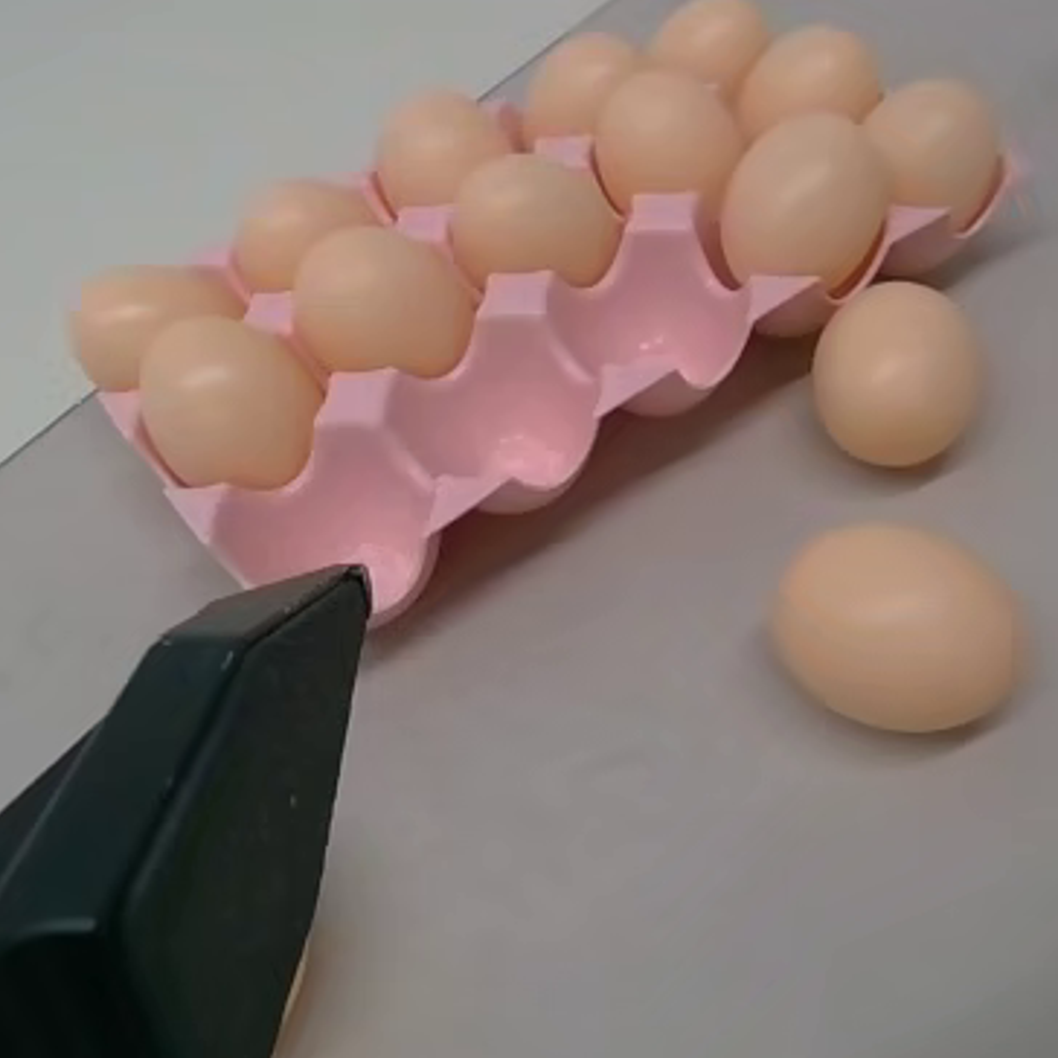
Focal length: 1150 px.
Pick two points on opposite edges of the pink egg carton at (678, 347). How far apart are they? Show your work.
True size: about 20.4 cm
Edges: (190, 526), (959, 245)
Size in pixels = sqrt((959 - 190)^2 + (526 - 245)^2) = 819 px
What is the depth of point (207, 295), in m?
0.287
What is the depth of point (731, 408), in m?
0.286
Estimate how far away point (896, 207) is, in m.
0.283
